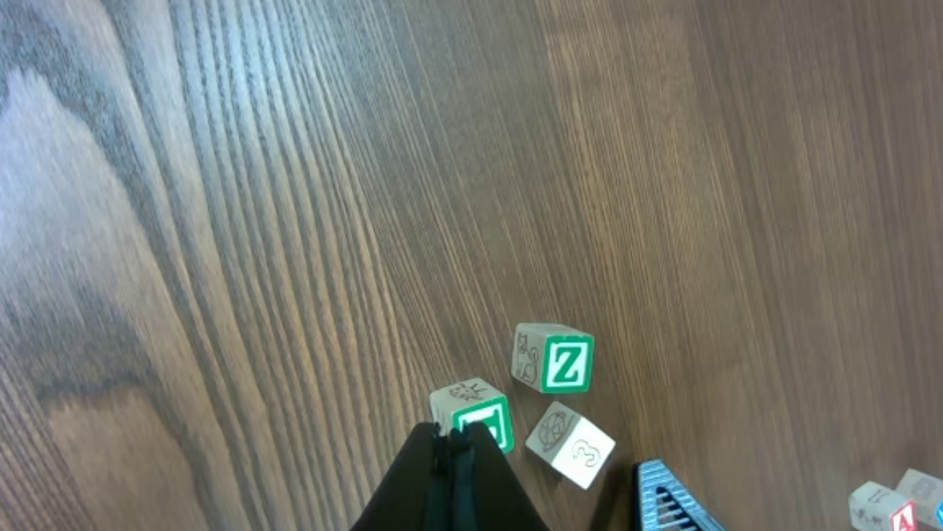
the pale whitish block at (573,446) sideways correction (centimeters): right 6.2
finger-to-green-faced cube at (467,402) gap (centimeters): 16.4
forward gap from the jaw tips along the tool axis to the pale whitish block at (573,446) (centimeters): 13.4
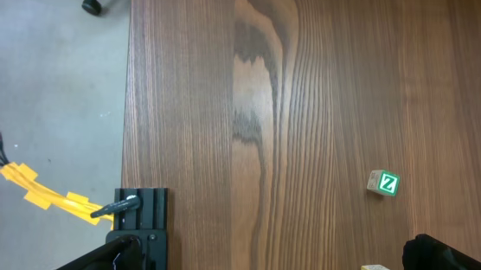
the green-faced cube at (383,183) sideways correction (centimeters): right 15.1
forward gap from the jaw tips along the tool axis to the green-faced cube at (383,183) (centimeters): 26.7
